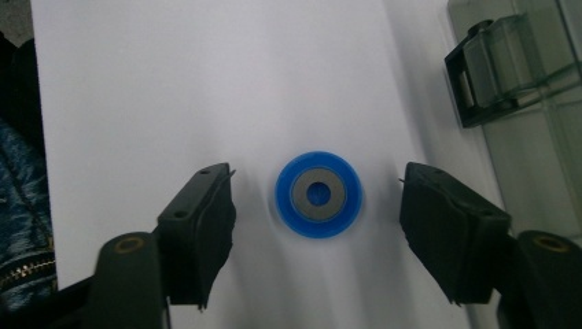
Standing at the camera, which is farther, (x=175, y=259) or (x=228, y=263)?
(x=228, y=263)

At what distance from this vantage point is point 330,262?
10.5 cm

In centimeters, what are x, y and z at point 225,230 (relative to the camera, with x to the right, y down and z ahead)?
(-1.8, 1.9, 8.4)

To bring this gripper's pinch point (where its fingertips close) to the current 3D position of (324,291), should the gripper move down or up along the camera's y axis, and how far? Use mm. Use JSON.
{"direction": "down", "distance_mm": 38}

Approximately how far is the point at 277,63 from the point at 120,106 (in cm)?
6.2

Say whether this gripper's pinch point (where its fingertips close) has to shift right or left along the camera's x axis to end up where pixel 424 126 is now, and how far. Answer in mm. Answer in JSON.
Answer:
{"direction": "right", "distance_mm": 41}

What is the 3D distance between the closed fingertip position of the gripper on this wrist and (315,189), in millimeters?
12

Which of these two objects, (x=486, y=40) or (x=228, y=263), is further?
(x=228, y=263)

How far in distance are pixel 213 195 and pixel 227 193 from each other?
0.44 inches

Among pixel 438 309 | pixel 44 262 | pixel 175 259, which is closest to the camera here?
pixel 175 259

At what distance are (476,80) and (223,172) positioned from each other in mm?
80

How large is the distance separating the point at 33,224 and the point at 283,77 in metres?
0.16

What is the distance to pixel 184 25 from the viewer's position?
0.12m

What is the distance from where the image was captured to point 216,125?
0.11 metres

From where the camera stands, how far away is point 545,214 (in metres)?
0.09

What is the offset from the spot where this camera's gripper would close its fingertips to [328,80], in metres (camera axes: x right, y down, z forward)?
(0.006, -0.038, 0.000)

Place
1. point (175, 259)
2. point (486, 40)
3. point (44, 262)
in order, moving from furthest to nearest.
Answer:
1. point (44, 262)
2. point (486, 40)
3. point (175, 259)

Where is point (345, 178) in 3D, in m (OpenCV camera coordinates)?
(0.018, 0.005, 0.101)

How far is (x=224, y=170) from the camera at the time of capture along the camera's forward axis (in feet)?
0.28

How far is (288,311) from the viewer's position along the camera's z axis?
103 mm

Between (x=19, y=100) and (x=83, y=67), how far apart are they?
149mm

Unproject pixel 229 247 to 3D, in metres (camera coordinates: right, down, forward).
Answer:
(-0.018, 0.024, 0.088)

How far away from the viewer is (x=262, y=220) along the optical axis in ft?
0.35

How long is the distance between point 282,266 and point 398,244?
4.2 centimetres

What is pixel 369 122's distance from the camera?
0.363 ft

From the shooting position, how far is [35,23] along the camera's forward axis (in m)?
0.12
